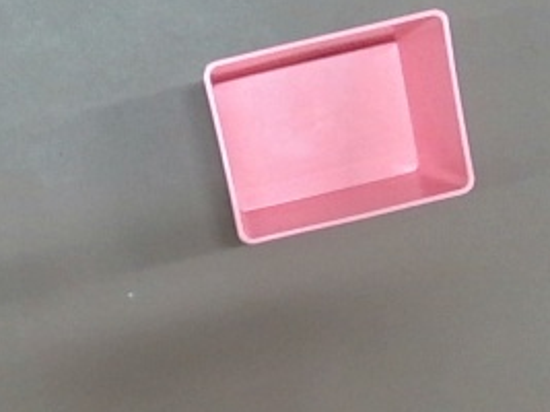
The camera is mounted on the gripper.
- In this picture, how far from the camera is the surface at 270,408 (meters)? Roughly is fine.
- The surface at 270,408 sits about 0.57 m away.
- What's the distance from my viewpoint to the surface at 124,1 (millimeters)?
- Depth: 518 mm.
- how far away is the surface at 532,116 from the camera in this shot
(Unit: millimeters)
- Looks like 574 mm.
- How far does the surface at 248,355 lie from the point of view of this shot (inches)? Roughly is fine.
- 22 in.
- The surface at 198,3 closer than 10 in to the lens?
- nope
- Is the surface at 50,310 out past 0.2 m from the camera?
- yep
